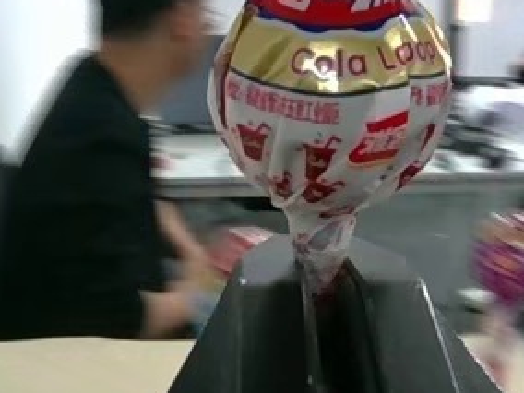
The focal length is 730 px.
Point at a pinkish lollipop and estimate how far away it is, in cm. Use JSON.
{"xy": [329, 87], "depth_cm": 7.7}
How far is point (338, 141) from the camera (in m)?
0.079
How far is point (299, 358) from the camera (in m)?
0.069
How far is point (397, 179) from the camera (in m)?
0.084
